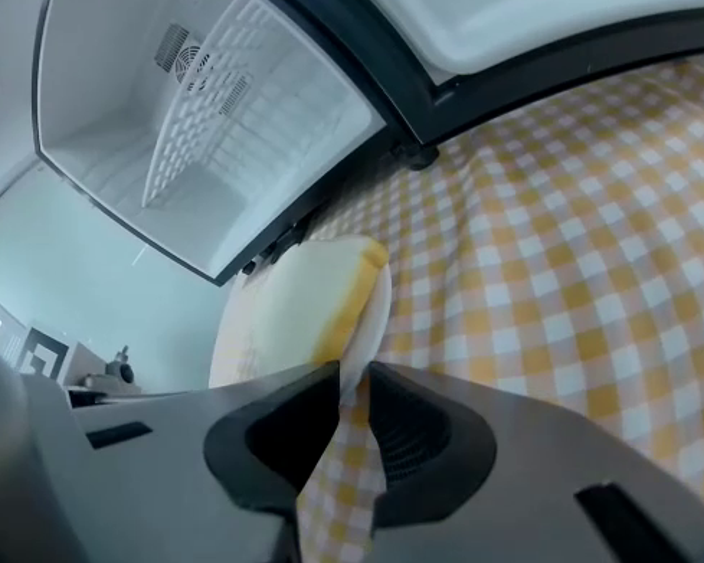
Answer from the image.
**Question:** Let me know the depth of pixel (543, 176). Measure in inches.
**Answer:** 3.5 inches

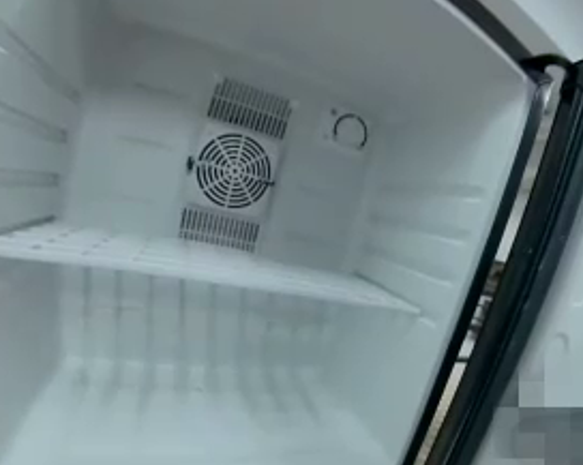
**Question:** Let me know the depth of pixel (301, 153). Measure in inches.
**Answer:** 16.4 inches

